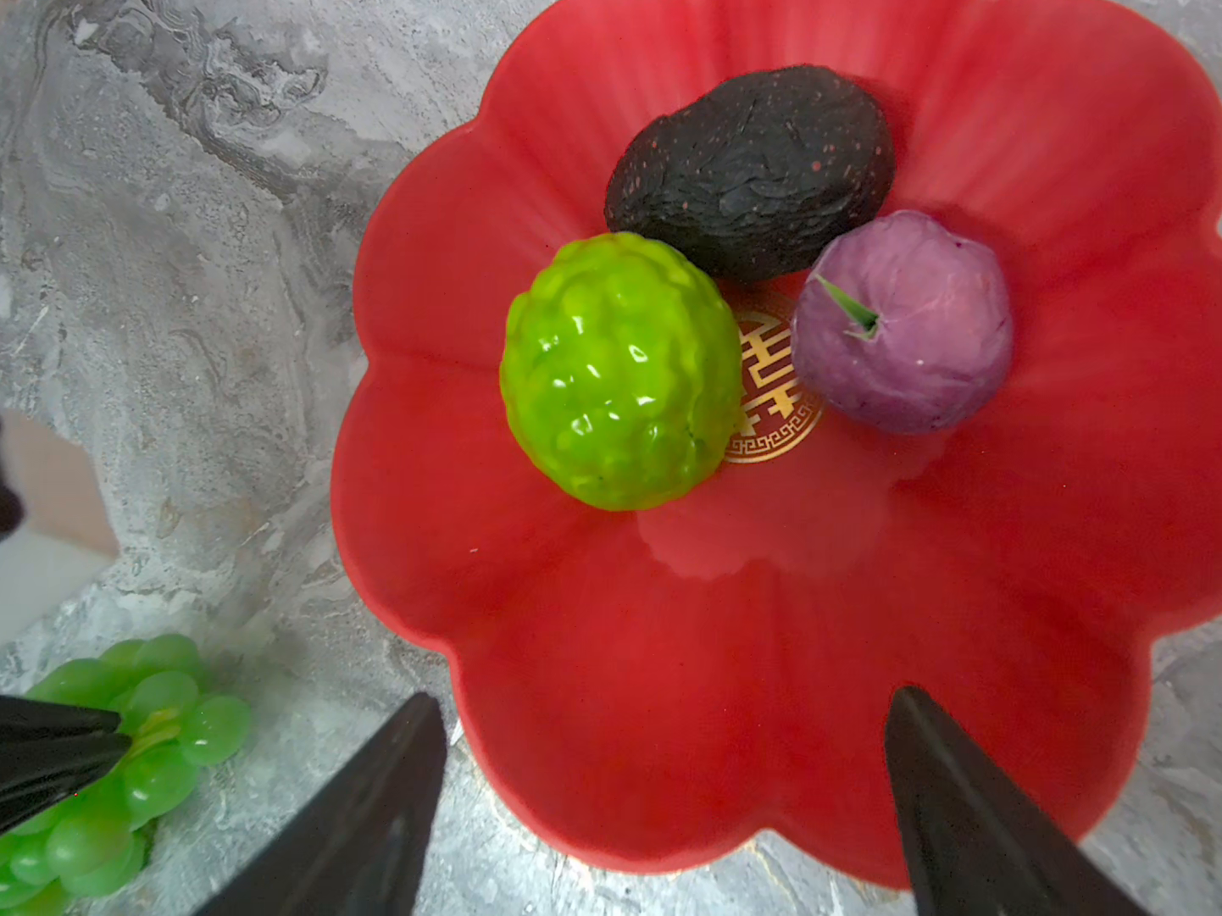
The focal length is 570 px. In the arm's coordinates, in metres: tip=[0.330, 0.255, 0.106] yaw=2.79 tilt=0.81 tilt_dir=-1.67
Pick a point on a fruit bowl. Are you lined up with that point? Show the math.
Fruit bowl: pixel (764, 692)
Spot straight below the gripper: (731, 678)
Gap right in the image ≈ 0.010 m
Gap up in the image ≈ -0.003 m
Image right, in the arm's axes = (cos(yaw), sin(yaw)) = (cos(2.79), sin(2.79)) = (-0.939, 0.344)
Image up, in the arm's axes = (-sin(yaw), cos(yaw)) = (-0.344, -0.939)
Move = gap right * image right + gap up * image up = 0.010 * (-0.939, 0.344) + (-0.003) * (-0.344, -0.939) = (-0.008, 0.006) m
New position = tip + move = (0.330, 0.255) + (-0.008, 0.006) = (0.322, 0.261) m
Length of the move = sqrt((-0.008)^2 + 0.006^2) = 0.010 m
Lined up (within 0.02 m)? 0.010 < 0.02, so yes
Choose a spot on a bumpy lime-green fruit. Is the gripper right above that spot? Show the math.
Bumpy lime-green fruit: pixel (621, 370)
Spot straight below the gripper: (731, 678)
Gap right in the image ≈ -0.018 m
Gap up in the image ≈ 0.069 m
Image right, in the arm's axes = (cos(yaw), sin(yaw)) = (cos(2.79), sin(2.79)) = (-0.939, 0.344)
Image up, in the arm's axes = (-sin(yaw), cos(yaw)) = (-0.344, -0.939)
Move = gap right * image right + gap up * image up = -0.018 * (-0.939, 0.344) + 0.069 * (-0.344, -0.939) = (-0.007, -0.071) m
New position = tip + move = (0.330, 0.255) + (-0.007, -0.071) = (0.323, 0.184) m
Length of the move = sqrt((-0.007)^2 + (-0.071)^2) = 0.071 m
Lined up (within 0.02 m)? 0.071 >= 0.02, so no
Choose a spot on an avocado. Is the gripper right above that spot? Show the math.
Avocado: pixel (753, 163)
Spot straight below the gripper: (731, 678)
Gap right in the image ≈ 0.016 m
Gap up in the image ≈ 0.131 m
Image right, in the arm's axes = (cos(yaw), sin(yaw)) = (cos(2.79), sin(2.79)) = (-0.939, 0.344)
Image up, in the arm's axes = (-sin(yaw), cos(yaw)) = (-0.344, -0.939)
Move = gap right * image right + gap up * image up = 0.016 * (-0.939, 0.344) + 0.131 * (-0.344, -0.939) = (-0.060, -0.118) m
New position = tip + move = (0.330, 0.255) + (-0.060, -0.118) = (0.270, 0.137) m
Length of the move = sqrt((-0.060)^2 + (-0.118)^2) = 0.132 m
Lined up (within 0.02 m)? 0.132 >= 0.02, so no
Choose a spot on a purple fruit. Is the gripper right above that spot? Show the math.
Purple fruit: pixel (908, 322)
Spot straight below the gripper: (731, 678)
Gap right in the image ≈ 0.051 m
Gap up in the image ≈ 0.081 m
Image right, in the arm's axes = (cos(yaw), sin(yaw)) = (cos(2.79), sin(2.79)) = (-0.939, 0.344)
Image up, in the arm's axes = (-sin(yaw), cos(yaw)) = (-0.344, -0.939)
Move = gap right * image right + gap up * image up = 0.051 * (-0.939, 0.344) + 0.081 * (-0.344, -0.939) = (-0.076, -0.059) m
New position = tip + move = (0.330, 0.255) + (-0.076, -0.059) = (0.254, 0.196) m
Length of the move = sqrt((-0.076)^2 + (-0.059)^2) = 0.096 m
Lined up (within 0.02 m)? 0.096 >= 0.02, so no
